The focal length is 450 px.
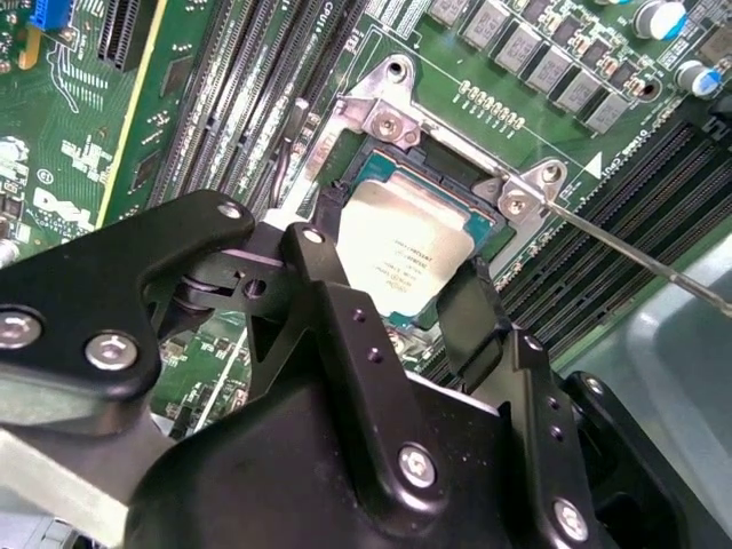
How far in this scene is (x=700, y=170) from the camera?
13.2 centimetres

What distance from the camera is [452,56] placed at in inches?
4.78

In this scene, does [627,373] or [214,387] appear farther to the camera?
[214,387]

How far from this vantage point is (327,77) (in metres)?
0.13

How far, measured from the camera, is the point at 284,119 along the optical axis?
5.20 inches

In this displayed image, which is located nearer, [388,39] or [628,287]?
[388,39]

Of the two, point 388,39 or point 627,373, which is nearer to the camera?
point 388,39

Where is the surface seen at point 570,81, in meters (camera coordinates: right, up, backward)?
(0.054, 0.050, -0.118)

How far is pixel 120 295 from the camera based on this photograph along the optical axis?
70 mm

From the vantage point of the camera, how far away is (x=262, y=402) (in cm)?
7.1

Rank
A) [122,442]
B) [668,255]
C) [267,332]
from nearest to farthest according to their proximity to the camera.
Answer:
1. [122,442]
2. [267,332]
3. [668,255]

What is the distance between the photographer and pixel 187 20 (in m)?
0.10

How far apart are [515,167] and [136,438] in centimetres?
12.1

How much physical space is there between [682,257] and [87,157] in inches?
7.86

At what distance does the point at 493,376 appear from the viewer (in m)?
0.11

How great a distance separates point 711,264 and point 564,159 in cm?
6.6

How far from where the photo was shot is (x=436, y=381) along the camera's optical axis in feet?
0.62

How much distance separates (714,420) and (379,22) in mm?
146

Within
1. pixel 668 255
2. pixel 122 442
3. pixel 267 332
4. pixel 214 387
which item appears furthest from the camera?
pixel 214 387

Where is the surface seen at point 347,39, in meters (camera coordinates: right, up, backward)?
(-0.005, 0.062, -0.120)

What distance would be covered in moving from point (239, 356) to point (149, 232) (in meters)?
0.12

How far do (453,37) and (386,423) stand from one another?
10.1cm

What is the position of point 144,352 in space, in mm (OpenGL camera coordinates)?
(-31, -11, -63)
